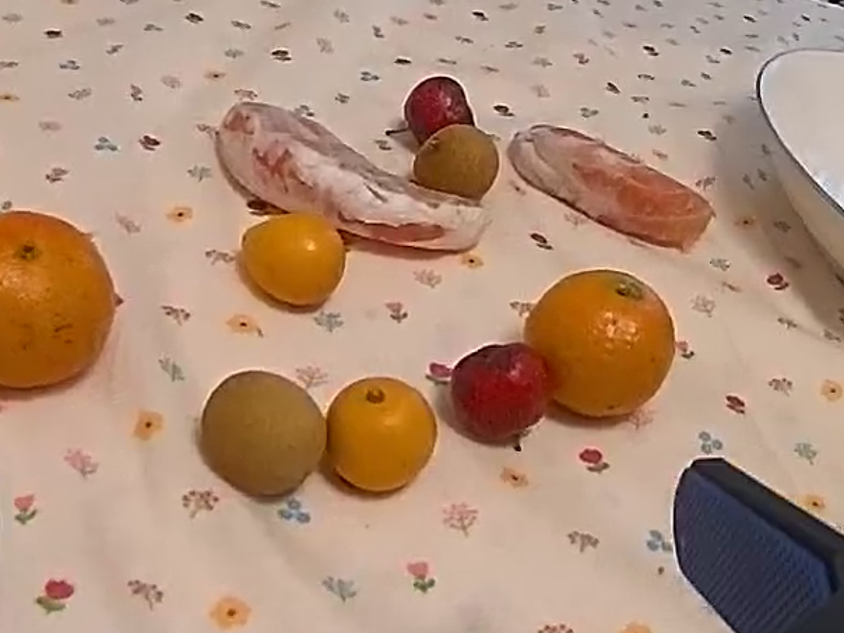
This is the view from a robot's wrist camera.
Moving the small yellow fruit at column 291, row 255 toward the green-brown round fruit at column 260, row 419: up or down, as seen in the picture? Down.
If we moved the small yellow fruit at column 291, row 255 instead of the camera, which way sideways would it need to go to be horizontally centred in the photo? Right.
Would the green-brown round fruit at column 260, row 419 need to be nudged right or left to be horizontally centred in the image? Right.
Hey, can you tell me if the green-brown round fruit at column 260, row 419 is narrower than 0.049 meters? True or false? True.
Is the small yellow fruit at column 291, row 255 too wide relative to a 0.05 meters gripper opening? True or false? False.
